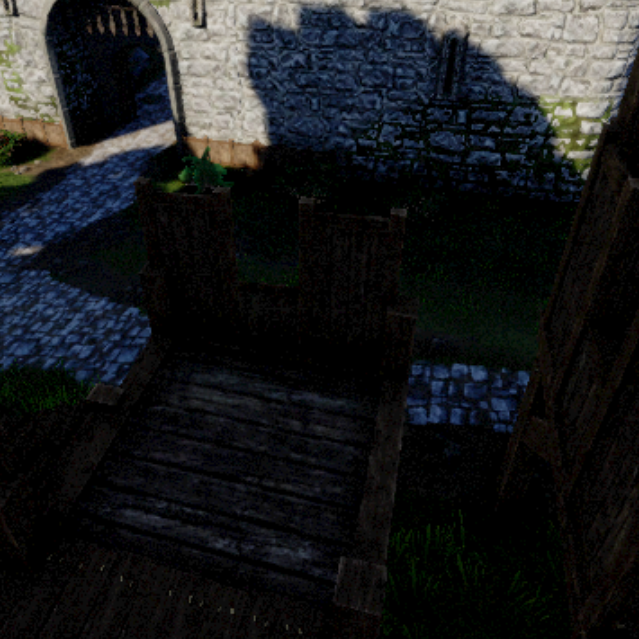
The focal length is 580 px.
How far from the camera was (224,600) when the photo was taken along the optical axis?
208 inches

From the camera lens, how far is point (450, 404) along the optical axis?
10.3 meters

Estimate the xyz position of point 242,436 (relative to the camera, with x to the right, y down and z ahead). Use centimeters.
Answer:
(-87, 125, 658)

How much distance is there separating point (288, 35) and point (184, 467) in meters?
15.9

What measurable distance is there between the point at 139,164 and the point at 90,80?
5.03m

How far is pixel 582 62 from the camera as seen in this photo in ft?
54.7

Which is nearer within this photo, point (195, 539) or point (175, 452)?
point (195, 539)

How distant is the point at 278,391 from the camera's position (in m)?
7.05

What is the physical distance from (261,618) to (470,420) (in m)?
5.70

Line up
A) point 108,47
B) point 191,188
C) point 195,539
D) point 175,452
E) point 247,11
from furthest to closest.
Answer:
1. point 108,47
2. point 191,188
3. point 247,11
4. point 175,452
5. point 195,539

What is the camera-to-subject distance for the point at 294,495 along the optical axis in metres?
6.11

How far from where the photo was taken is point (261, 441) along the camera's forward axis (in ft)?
21.4

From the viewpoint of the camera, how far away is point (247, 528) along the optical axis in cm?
584

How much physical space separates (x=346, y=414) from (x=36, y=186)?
1819 centimetres

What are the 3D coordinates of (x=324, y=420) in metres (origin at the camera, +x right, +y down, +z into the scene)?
(0.04, 1.09, 6.76)

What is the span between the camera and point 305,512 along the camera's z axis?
5.97m

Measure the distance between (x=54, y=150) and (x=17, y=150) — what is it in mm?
1564

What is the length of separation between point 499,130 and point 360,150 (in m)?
4.72

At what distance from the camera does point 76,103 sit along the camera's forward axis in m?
22.2

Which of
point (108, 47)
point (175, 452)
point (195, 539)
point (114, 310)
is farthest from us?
point (108, 47)

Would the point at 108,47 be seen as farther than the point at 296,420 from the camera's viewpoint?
Yes

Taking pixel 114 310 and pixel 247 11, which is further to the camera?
pixel 247 11

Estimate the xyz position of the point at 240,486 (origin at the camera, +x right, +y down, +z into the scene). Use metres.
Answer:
(-0.83, 1.65, 6.14)
